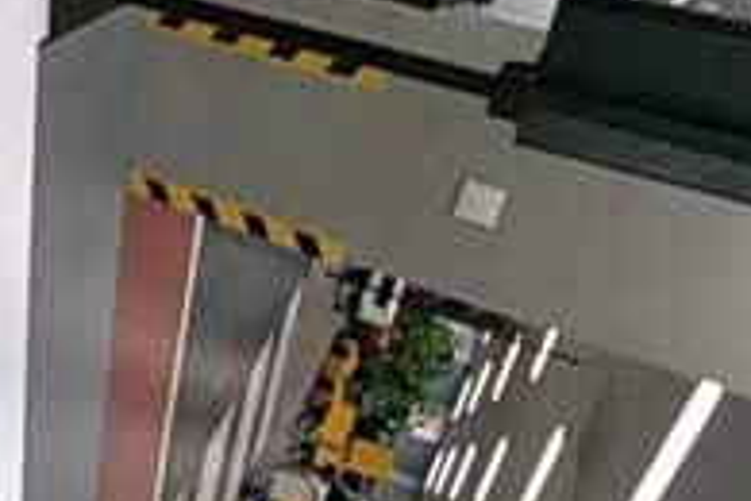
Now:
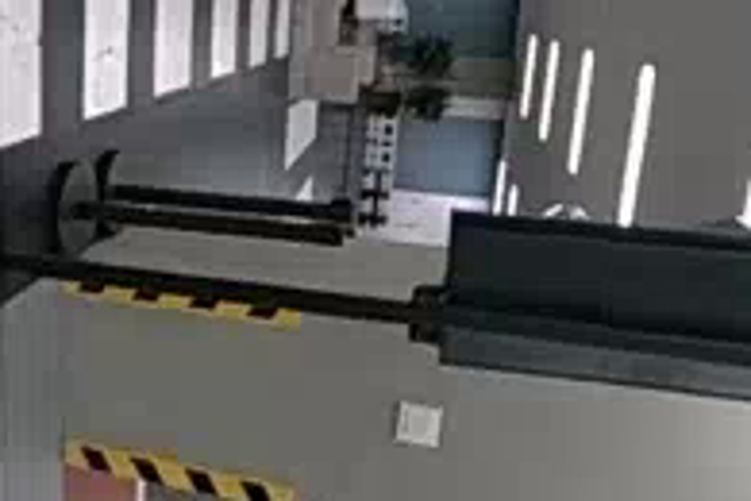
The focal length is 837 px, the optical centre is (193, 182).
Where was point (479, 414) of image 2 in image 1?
[542, 199]
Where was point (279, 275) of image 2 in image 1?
[364, 31]
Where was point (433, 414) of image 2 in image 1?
[497, 195]
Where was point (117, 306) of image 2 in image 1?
[194, 44]
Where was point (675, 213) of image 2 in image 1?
out of view
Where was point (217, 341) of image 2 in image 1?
[292, 92]
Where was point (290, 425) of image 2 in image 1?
[351, 186]
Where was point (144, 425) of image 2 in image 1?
[208, 166]
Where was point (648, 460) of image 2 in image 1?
[710, 272]
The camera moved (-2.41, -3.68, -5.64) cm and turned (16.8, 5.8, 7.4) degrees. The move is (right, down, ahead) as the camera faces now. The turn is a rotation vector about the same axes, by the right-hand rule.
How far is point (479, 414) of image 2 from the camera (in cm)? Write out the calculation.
Match in image 1: (542, 199)
Lens distortion: small
Corrected for the turn = (542, 199) rotated by (-16.8, -5.8, -7.4) degrees = (473, 406)
Parallax in y = 406 - 414 = -8 px, too small to triangulate
Estimated depth ≈ 244.9 cm
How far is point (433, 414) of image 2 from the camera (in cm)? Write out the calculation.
Match in image 1: (497, 195)
Lens distortion: small
Corrected for the turn = (497, 195) rotated by (-16.8, -5.8, -7.4) degrees = (430, 409)
Parallax in y = 409 - 414 = -5 px, too small to triangulate
Estimated depth ≈ 248.9 cm
